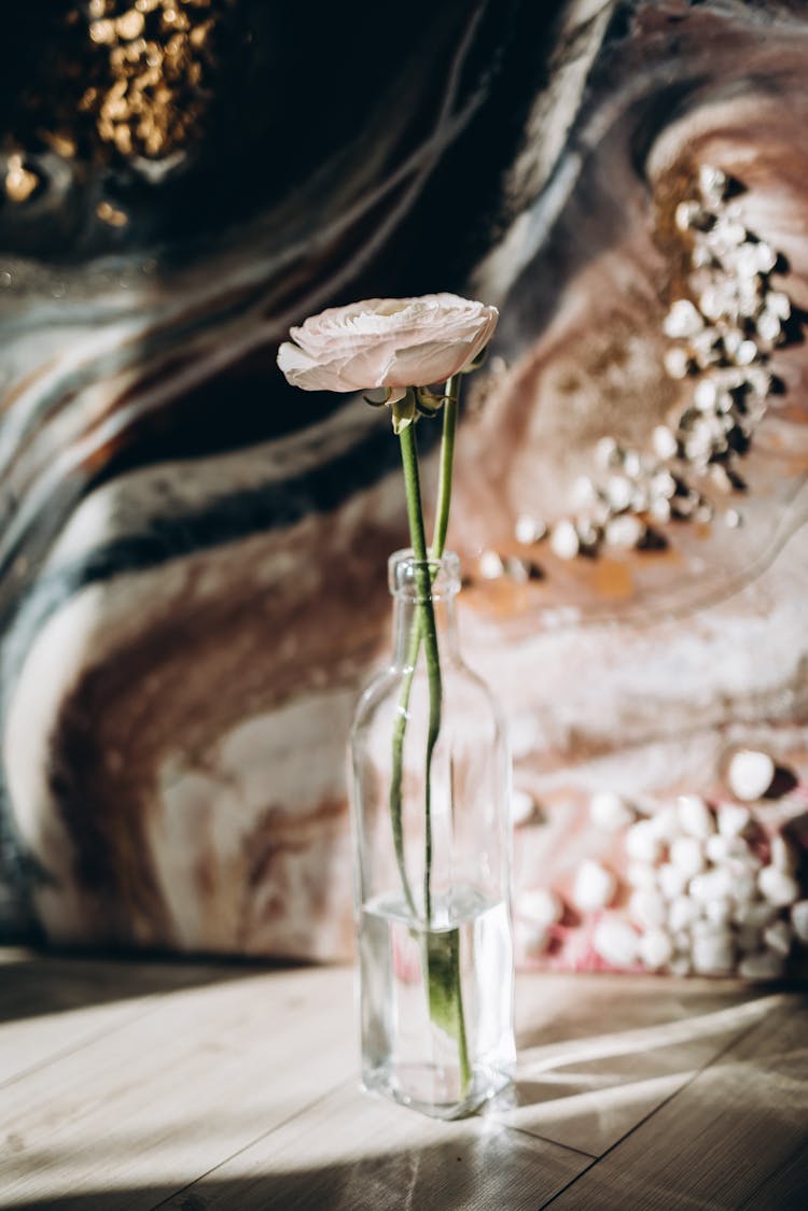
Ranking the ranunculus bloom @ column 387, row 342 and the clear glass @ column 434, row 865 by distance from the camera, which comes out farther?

the clear glass

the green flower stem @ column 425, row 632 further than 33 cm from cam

yep

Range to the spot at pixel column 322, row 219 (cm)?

71.4 cm

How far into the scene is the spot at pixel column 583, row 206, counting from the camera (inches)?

26.8 in

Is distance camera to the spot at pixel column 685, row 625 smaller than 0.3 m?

nope

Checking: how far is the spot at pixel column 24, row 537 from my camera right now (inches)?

30.0 in

